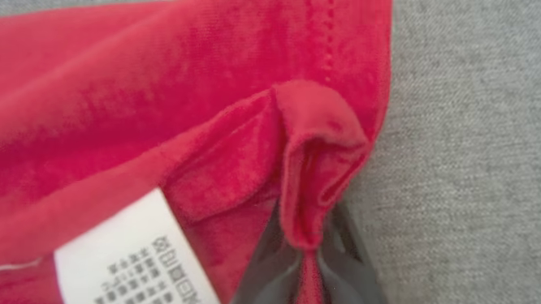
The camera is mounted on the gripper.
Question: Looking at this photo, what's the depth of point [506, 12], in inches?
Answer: ~4.3in.

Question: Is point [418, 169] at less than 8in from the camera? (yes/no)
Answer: Yes.

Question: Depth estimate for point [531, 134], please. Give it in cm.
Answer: ~9.5cm.

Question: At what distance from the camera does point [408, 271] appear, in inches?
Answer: ~3.5in.

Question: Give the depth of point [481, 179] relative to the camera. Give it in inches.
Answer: ~3.7in.

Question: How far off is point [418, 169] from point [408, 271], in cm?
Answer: ~2.6cm.

